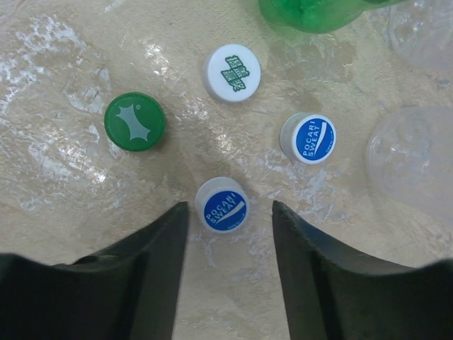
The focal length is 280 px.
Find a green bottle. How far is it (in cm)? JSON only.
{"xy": [307, 15], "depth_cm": 12.5}
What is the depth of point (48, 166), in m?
0.142
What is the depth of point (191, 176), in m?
0.163
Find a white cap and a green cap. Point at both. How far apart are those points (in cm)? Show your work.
White cap: at (231, 70), depth ≈ 14.3 cm
Green cap: at (134, 120), depth ≈ 13.5 cm
Gap in the image plane ≈ 5.4 cm
Depth gap = 14.3 - 13.5 = 0.8 cm
Straight-line distance = sqrt(gap in the image plane^2 + depth gap^2) = sqrt(5.4^2 + 0.8^2) = 5.5 cm
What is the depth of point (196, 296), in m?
0.184
